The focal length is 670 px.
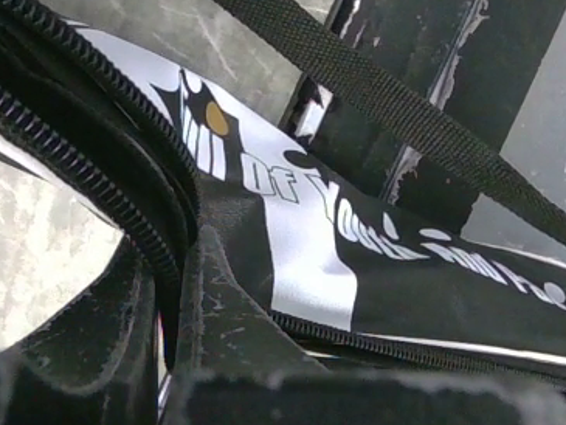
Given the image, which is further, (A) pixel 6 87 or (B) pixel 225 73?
(B) pixel 225 73

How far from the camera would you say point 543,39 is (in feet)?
1.243

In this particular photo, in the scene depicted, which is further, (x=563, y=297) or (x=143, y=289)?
(x=563, y=297)

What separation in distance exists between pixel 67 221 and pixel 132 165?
22.6cm

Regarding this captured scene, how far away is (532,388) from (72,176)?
0.076m

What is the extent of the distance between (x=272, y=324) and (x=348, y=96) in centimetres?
26.2

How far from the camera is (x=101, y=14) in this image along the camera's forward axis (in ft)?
0.968

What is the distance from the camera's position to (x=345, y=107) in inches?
13.87

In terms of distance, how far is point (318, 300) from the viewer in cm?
18.1

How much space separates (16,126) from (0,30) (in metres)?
0.014

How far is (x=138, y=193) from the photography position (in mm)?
107

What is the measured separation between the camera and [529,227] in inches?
16.06

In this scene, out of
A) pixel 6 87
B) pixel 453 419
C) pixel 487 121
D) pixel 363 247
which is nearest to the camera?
pixel 453 419

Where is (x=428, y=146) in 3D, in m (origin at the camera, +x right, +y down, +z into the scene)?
(0.075, -0.035, 0.360)

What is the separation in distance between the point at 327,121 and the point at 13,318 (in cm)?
18.7

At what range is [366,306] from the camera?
0.625 feet

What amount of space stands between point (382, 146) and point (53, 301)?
0.619ft

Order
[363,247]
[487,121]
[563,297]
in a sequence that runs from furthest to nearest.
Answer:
[487,121] > [563,297] > [363,247]

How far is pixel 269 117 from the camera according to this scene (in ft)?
1.110

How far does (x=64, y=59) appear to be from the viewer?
0.313ft

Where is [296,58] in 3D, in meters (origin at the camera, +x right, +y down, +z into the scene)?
(0.006, -0.076, 0.328)

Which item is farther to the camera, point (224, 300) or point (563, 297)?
point (563, 297)

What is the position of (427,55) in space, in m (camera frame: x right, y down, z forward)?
(0.075, -0.084, 0.358)
